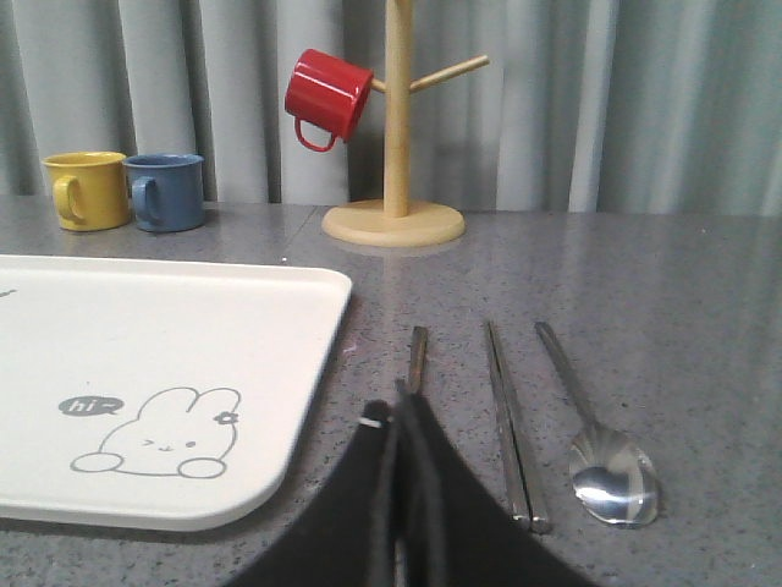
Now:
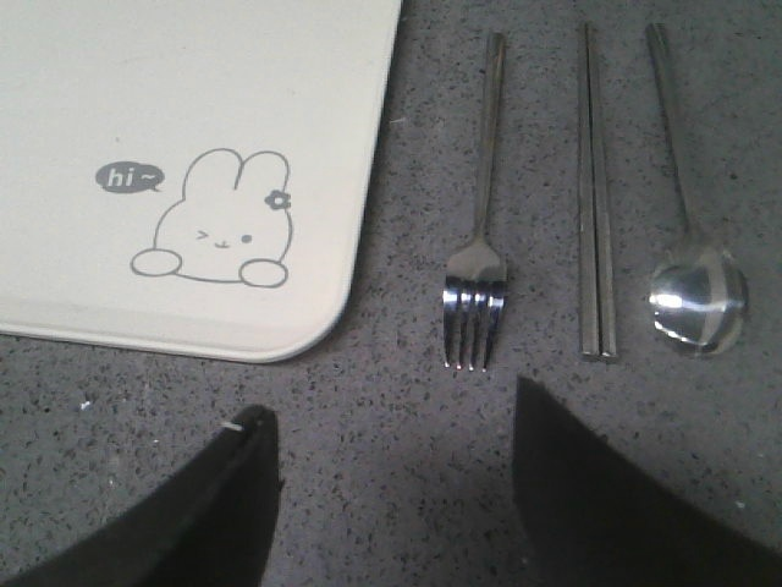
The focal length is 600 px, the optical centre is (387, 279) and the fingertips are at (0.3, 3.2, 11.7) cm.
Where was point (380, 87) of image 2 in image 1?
[325, 350]
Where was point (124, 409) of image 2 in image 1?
[21, 584]
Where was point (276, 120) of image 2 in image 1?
[234, 370]
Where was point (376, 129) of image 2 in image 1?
[320, 372]
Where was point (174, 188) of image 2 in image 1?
[130, 412]
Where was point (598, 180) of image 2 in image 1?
[510, 401]
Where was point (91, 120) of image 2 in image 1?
[67, 371]
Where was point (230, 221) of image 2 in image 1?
[177, 433]
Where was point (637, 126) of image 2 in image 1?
[538, 376]
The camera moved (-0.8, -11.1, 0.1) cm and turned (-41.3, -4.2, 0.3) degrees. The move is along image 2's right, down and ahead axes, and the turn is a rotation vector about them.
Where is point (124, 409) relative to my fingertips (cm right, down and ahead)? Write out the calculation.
In image 1: (21, 584)
Lens distortion: small
With the camera's turn undone = (21, 584) rotated by (41.3, 4.2, -0.3) degrees = (106, 124)
Disparity in y = 124 − 409 = -285 px
Pixels from centre = 124 − 279 = -155 px
Depth = (focal length × move down − pixels from centre × move ahead) / disparity = (600 × (-11.1) − (-155) × 0.1) / (-285) = (-6660 − (-15.5)) / (-285) = -6644.5 / (-285) = 23.3 cm
Right of the camera = (x − centre x) × depth / focal length = (124 − 387) × 23.3 / 600 = -10.2 cm
Down from the camera = (y − centre y) × depth / focal length = (409 − 279) × 23.3 / 600 = 5.0 cm
Offset = (right, down, depth) − fingertips = (-10.2, 5.0, 23.3) − (0.3, 3.2, 11.7) = (-10.5, 1.8, 11.6) cm
Between the fingers? no
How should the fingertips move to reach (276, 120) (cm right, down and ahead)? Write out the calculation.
In image 1: (234, 370)
Lens distortion: small
With the camera's turn undone = (234, 370) rotated by (41.3, 4.2, -0.3) degrees = (259, -102)
Disparity in y = -102 − 120 = -222 px
Pixels from centre = -102 − 279 = -381 px
Depth = (focal length × move down − pixels from centre × move ahead) / disparity = (600 × (-11.1) − (-381) × 0.1) / (-222) = (-6660 − (-38.1)) / (-222) = -6621.9 / (-222) = 29.8 cm
Right of the camera = (x − centre x) × depth / focal length = (276 − 387) × 29.8 / 600 = -5.5 cm
Down from the camera = (y − centre y) × depth / focal length = (120 − 279) × 29.8 / 600 = -7.9 cm
Offset = (right, down, depth) − fingertips = (-5.5, -7.9, 29.8) − (0.3, 3.2, 11.7) = (-5.8, -11.1, 18.1) cm
Between the fingers? no
